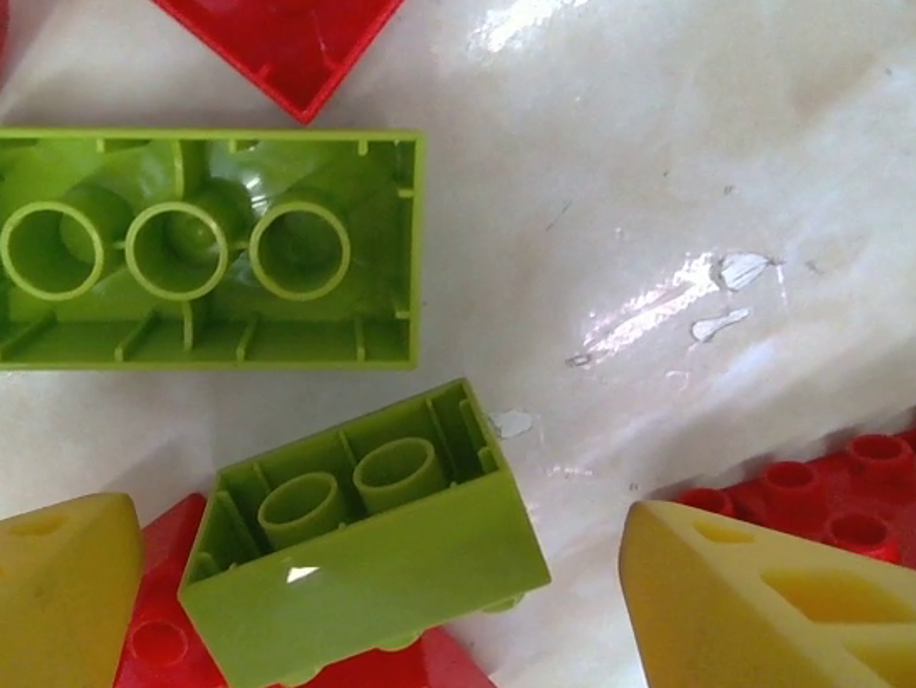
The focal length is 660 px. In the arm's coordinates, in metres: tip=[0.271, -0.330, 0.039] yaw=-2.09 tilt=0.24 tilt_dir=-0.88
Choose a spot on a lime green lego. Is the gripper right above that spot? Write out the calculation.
Lime green lego: pixel (161, 247)
Going straight down, the gripper lands at: (382, 531)
Offset right in the image ≈ -0.031 m
Offset up in the image ≈ 0.039 m
Image right, in the arm's axes = (cos(yaw), sin(yaw)) = (cos(-2.09), sin(-2.09)) = (-0.496, -0.868)
Image up, in the arm's axes = (-sin(yaw), cos(yaw)) = (0.868, -0.496)
Move = offset right × image right + offset up × image up = -0.031 × (-0.496, -0.868) + 0.039 × (0.868, -0.496) = (0.049, 0.008) m
New position = tip + move = (0.271, -0.330) + (0.049, 0.008) = (0.320, -0.322) m
Length of the move = √(0.049² + 0.008²) = 0.050 m
Lined up (within 0.02 m)? 0.050 ≥ 0.02, so no
